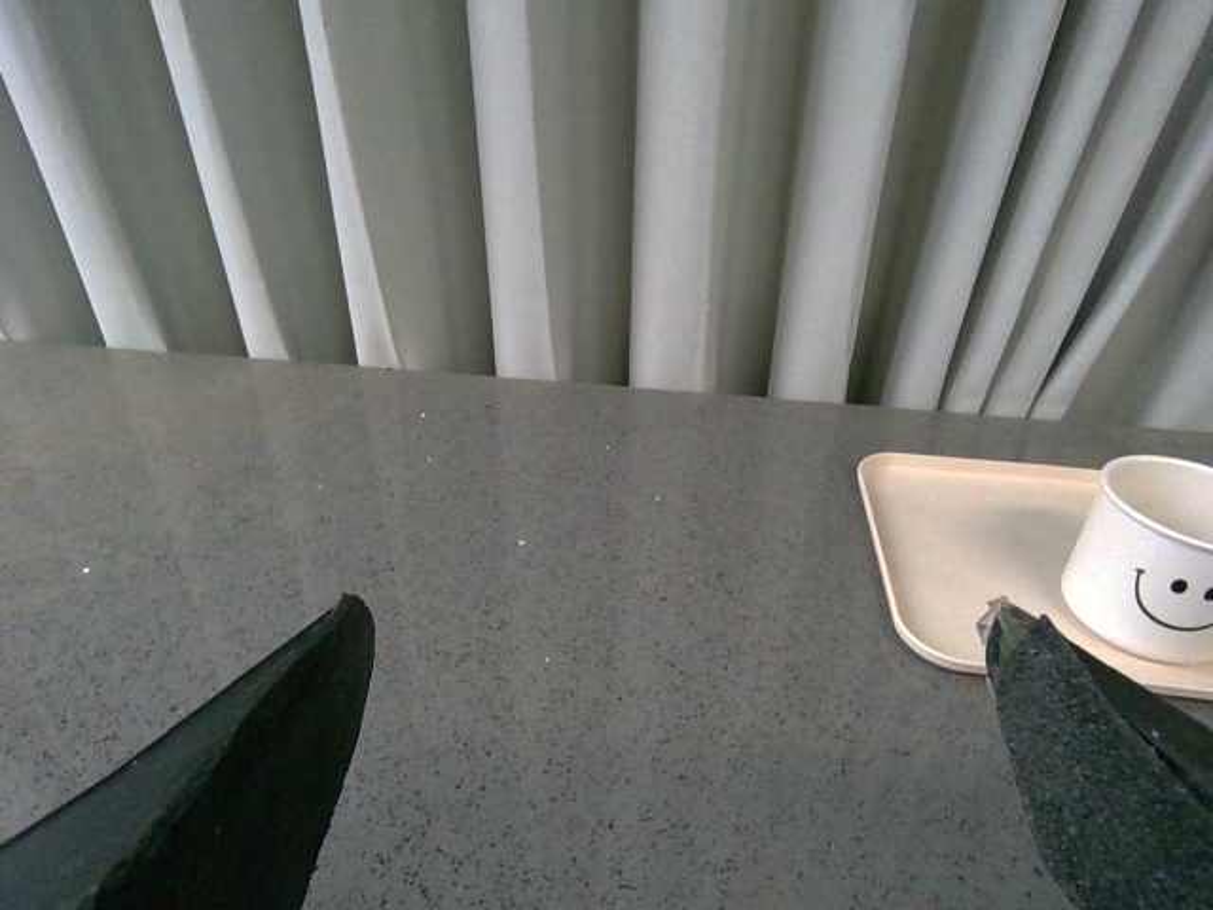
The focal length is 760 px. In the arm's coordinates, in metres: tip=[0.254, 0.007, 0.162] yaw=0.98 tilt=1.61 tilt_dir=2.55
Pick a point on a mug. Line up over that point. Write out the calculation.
Mug: pixel (1149, 560)
Spot straight below the gripper: below the picture
Offset right in the picture ≈ 0.287 m
Offset up in the picture ≈ 0.249 m
Picture right, in the arm's axes = (cos(yaw), sin(yaw)) = (cos(0.98), sin(0.98)) = (0.557, 0.830)
Picture up, in the arm's axes = (-sin(yaw), cos(yaw)) = (-0.830, 0.557)
Move = offset right · picture right + offset up · picture up = 0.287 · (0.557, 0.830) + 0.249 · (-0.830, 0.557) = (-0.047, 0.377) m
New position = tip + move = (0.254, 0.007) + (-0.047, 0.377) = (0.207, 0.384) m
Length of the move = √((-0.047)² + 0.377²) = 0.380 m
Lined up before the move (within 0.02 m)? 0.380 ≥ 0.02, so no
